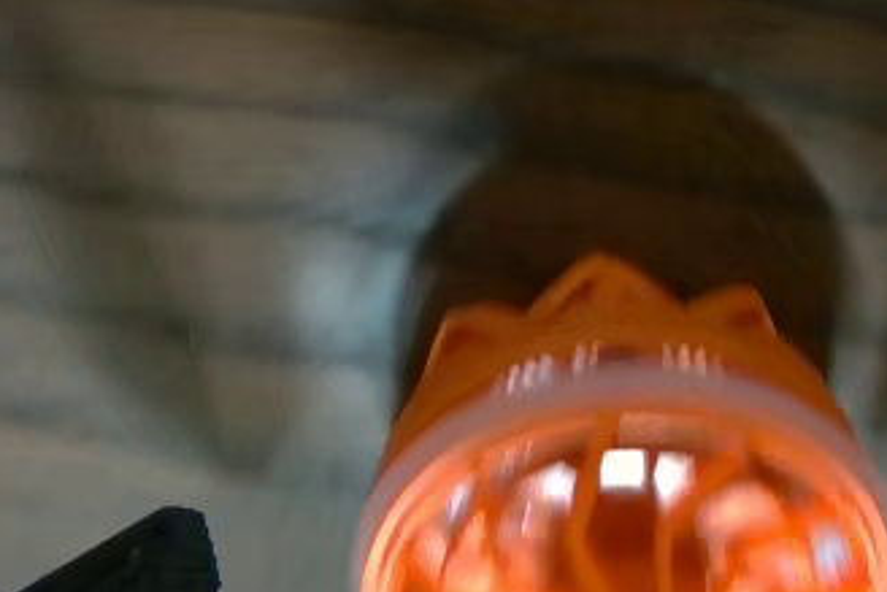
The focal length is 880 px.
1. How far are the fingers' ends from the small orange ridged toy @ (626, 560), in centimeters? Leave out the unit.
2.4
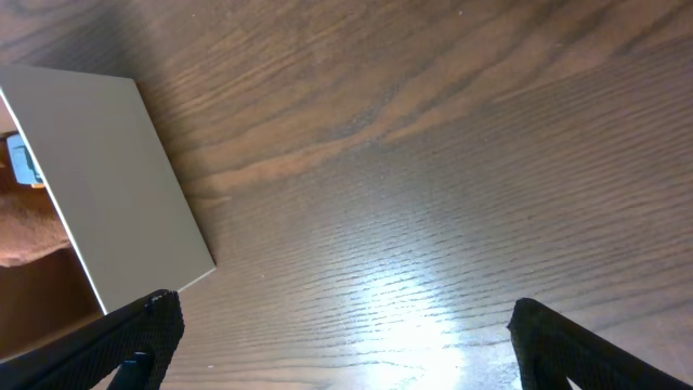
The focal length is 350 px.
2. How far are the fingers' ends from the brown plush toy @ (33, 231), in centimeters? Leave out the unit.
33.8
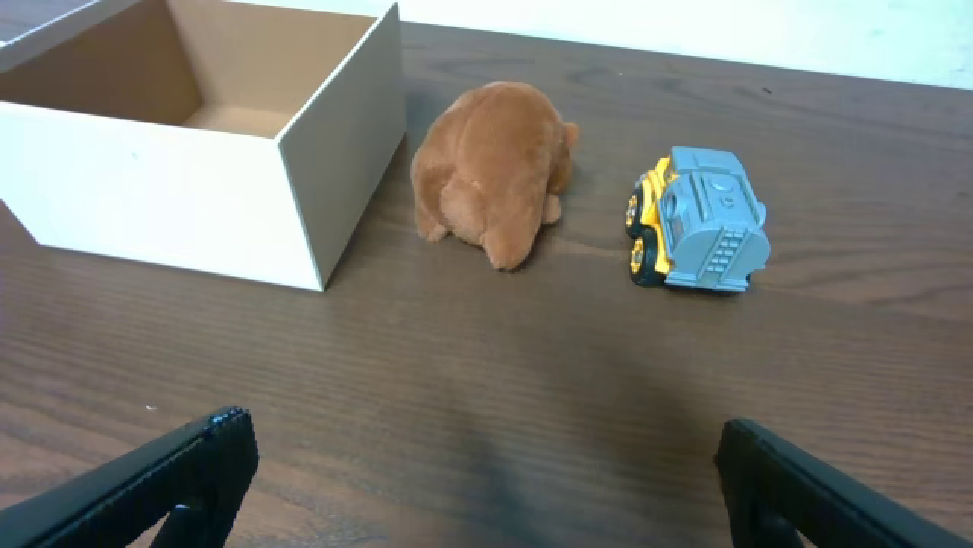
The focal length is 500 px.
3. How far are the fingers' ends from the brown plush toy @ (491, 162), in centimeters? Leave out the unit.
20.2
